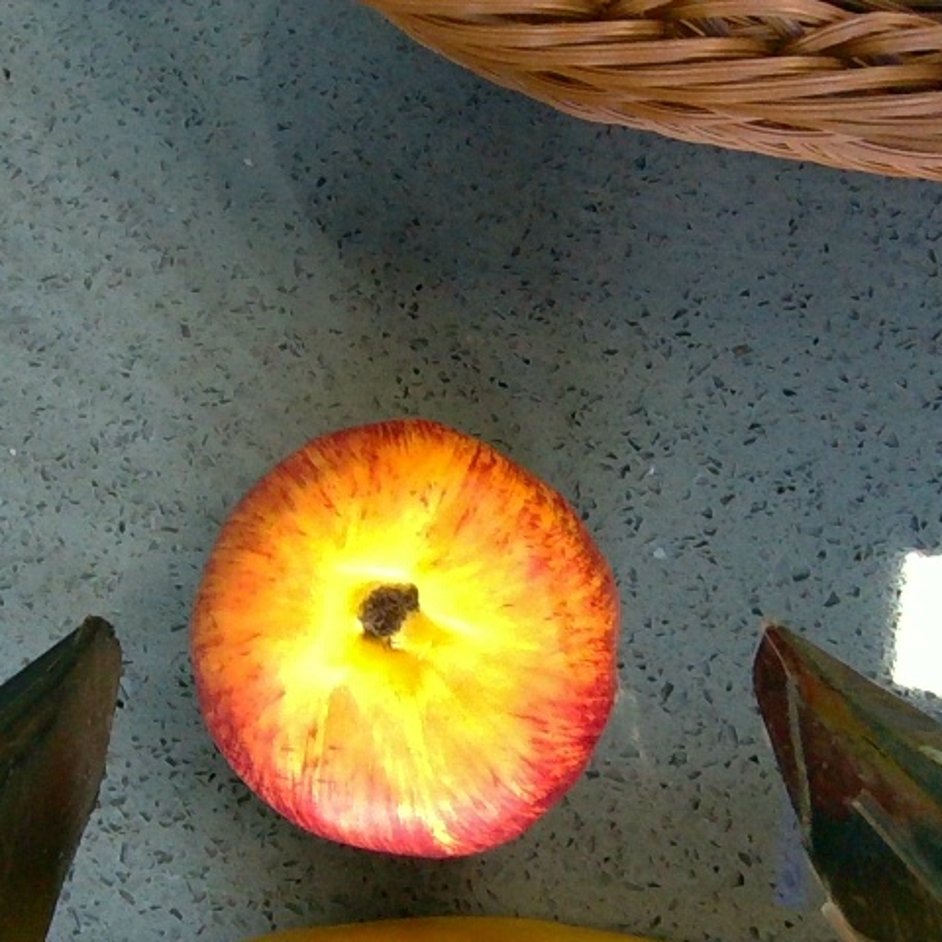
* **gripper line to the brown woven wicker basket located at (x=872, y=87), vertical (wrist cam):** Up 0.062 metres
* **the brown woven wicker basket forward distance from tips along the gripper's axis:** 0.052 metres
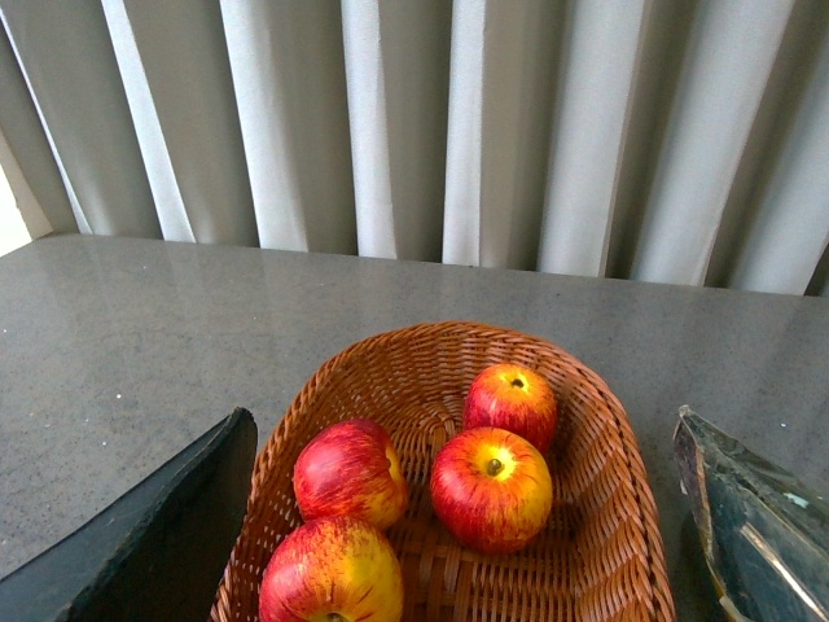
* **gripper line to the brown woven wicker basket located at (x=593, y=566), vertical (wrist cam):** Down 0.211 metres
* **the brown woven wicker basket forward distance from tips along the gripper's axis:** 0.112 metres
